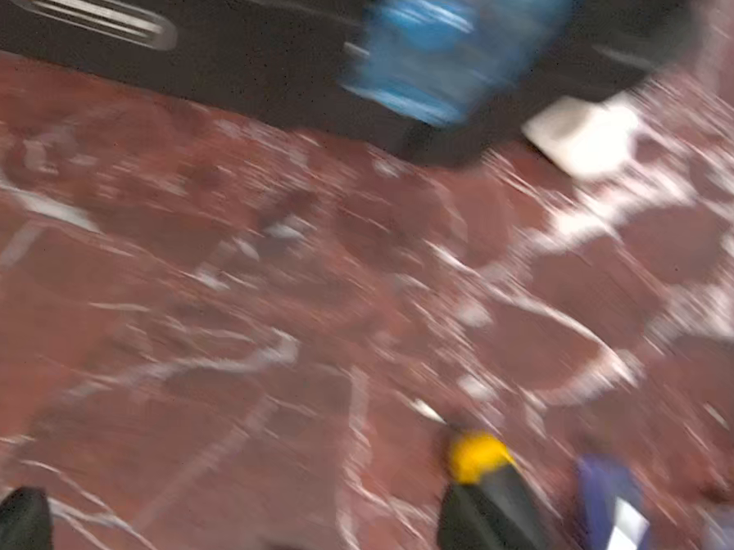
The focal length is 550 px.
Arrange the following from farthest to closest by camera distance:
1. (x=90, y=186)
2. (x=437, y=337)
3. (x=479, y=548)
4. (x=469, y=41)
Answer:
1. (x=437, y=337)
2. (x=90, y=186)
3. (x=469, y=41)
4. (x=479, y=548)

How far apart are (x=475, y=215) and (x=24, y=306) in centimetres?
21.3

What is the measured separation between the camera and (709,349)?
0.322m

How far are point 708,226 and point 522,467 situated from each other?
0.173 metres

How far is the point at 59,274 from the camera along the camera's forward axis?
0.208 m

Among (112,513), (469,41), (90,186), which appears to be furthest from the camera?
(90,186)

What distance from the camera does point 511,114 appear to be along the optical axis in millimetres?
229

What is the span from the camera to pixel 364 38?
0.177 meters

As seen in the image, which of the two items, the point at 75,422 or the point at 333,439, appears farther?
the point at 333,439

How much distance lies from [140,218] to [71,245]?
0.101 feet

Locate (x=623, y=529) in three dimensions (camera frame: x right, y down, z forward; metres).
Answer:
(0.096, 0.091, 0.261)

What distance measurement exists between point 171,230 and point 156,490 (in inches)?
3.82

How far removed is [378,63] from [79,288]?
144mm

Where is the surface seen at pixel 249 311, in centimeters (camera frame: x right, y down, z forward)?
(-5.2, 1.5, 23.6)

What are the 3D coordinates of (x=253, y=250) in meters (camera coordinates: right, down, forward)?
(-0.052, -0.010, 0.243)

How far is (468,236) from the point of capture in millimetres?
287

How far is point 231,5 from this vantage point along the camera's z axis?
0.172 metres

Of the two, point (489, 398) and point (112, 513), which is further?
point (489, 398)

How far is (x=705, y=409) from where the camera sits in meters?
0.311

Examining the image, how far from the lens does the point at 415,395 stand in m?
0.257

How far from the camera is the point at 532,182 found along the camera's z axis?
12.18 inches

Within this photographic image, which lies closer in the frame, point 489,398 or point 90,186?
point 90,186

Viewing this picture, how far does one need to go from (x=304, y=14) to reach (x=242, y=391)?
14.0 cm
